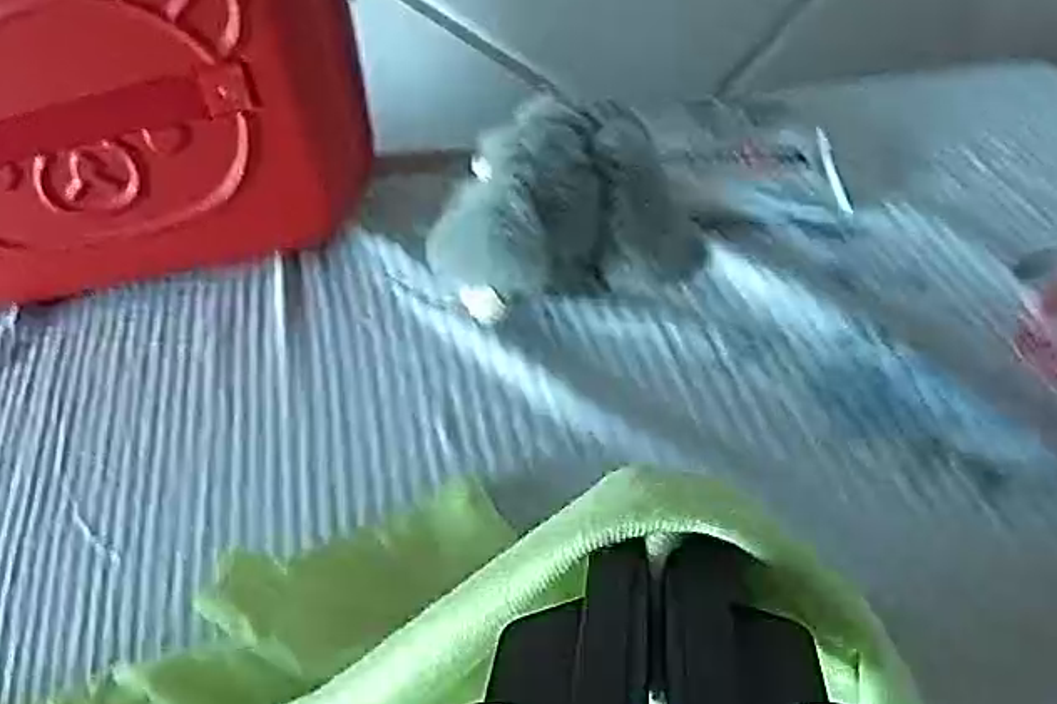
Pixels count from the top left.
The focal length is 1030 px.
Question: The grey plush toy at column 567, row 206 is smaller than the red plastic case at column 102, row 79 in real life: false or true?
Answer: true

Question: Does the red plastic case at column 102, row 79 appear somewhere other than right of the photo's centre?
Answer: yes

Question: The red plastic case at column 102, row 79 lands on which side, right or left, if the image is flipped side-to-side?
Answer: right

